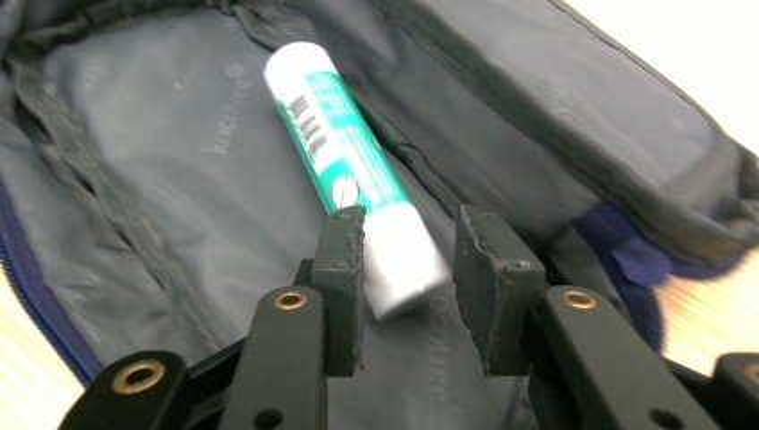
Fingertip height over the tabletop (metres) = 0.026
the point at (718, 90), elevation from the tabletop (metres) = 0.000
